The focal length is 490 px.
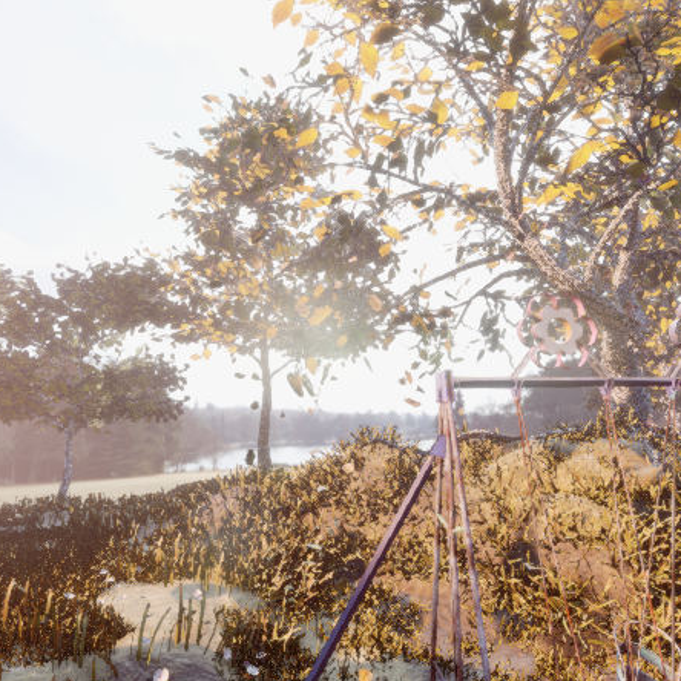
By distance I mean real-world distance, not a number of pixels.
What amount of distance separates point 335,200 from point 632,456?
1445 cm

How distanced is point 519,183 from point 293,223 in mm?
21135

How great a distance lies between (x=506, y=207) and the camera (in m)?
20.7

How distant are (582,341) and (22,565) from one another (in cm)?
5511

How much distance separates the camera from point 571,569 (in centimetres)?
1344

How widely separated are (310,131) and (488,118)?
9928 millimetres

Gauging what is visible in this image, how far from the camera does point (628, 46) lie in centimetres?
1341

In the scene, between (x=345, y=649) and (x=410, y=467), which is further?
(x=410, y=467)

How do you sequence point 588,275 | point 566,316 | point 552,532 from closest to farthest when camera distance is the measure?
1. point 566,316
2. point 552,532
3. point 588,275

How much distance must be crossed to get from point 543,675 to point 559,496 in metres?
6.18

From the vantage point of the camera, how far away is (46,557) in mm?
17172

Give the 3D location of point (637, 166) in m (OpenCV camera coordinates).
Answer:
(10.16, -5.89, 16.99)

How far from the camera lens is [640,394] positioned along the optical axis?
23887mm

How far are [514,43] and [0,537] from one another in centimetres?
2604

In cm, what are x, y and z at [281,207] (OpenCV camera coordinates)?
(-486, -1088, 4156)

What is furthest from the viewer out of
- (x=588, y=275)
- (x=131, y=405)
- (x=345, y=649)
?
(x=131, y=405)

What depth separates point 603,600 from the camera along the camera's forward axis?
480 inches

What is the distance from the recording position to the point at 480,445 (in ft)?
72.0

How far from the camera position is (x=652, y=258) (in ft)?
106

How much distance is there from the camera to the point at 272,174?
138ft

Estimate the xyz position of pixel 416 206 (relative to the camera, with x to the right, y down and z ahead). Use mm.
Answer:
(3076, -5326, 20026)

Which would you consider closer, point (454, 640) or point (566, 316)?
point (454, 640)

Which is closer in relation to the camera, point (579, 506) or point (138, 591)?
point (138, 591)
